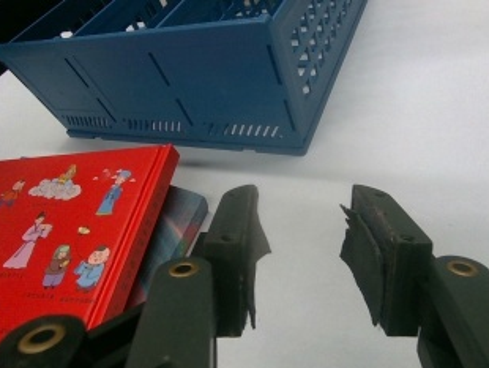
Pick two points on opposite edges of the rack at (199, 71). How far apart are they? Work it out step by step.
True span ≈ 26.8 cm
Edge pixels: (18, 78), (335, 78)
Span in pixels = 335 − 18 = 317 px
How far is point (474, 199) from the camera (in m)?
0.184
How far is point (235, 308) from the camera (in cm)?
7.6
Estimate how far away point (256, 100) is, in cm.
21.2
